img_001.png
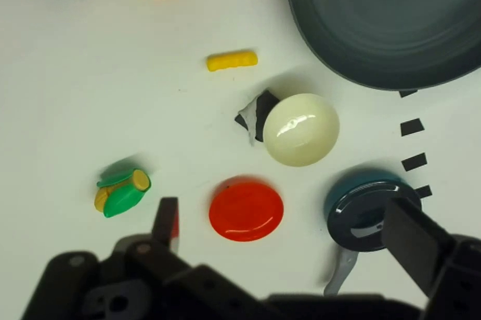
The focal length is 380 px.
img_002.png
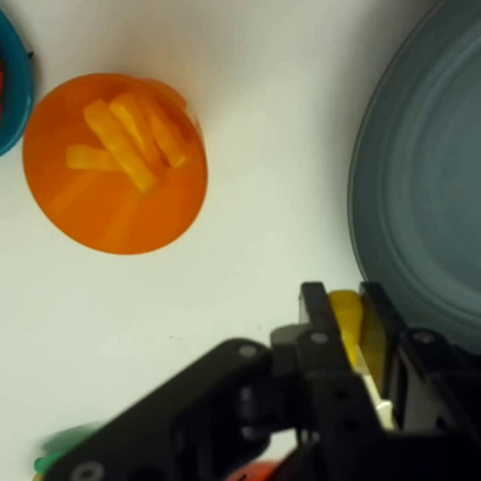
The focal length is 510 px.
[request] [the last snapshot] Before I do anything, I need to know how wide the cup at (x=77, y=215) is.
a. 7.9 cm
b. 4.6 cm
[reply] a. 7.9 cm
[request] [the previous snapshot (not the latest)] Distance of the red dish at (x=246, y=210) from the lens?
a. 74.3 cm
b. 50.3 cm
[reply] b. 50.3 cm
